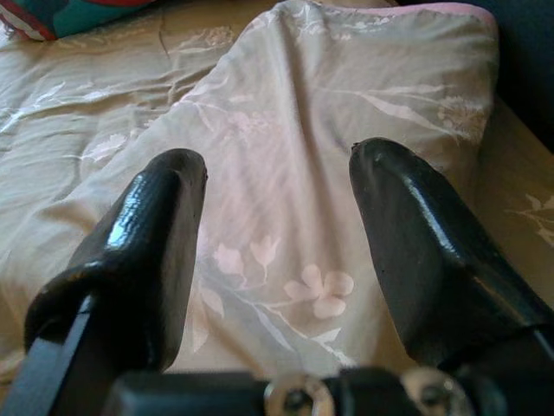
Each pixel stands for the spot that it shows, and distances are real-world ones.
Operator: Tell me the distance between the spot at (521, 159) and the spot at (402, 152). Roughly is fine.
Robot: about 441 millimetres
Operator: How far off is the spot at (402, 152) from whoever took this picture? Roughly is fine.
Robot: about 79 millimetres
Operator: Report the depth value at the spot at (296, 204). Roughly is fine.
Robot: about 269 millimetres
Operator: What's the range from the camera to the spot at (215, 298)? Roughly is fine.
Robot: about 222 millimetres
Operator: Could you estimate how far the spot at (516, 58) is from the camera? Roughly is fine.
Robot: about 449 millimetres
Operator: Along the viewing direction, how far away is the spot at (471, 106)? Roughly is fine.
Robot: about 337 millimetres
